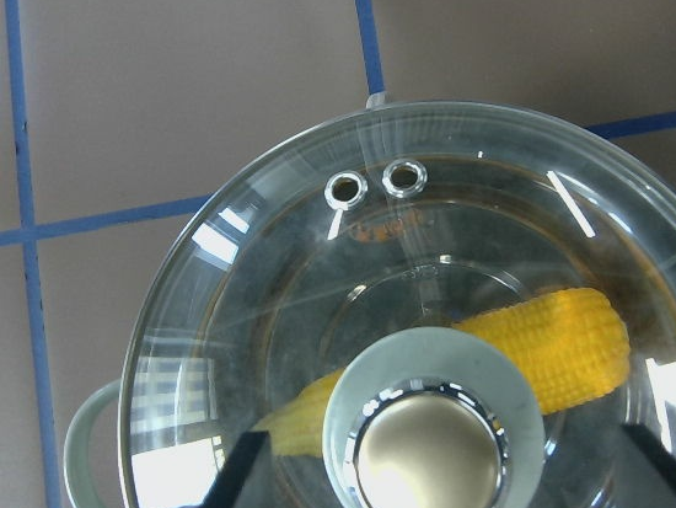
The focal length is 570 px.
- pre-approach TCP alignment for the yellow corn at (561, 348) (centimetres; count right and up as positive): +6, +0
- end effector to the yellow corn at (561, 348) axial (centimetres): 8
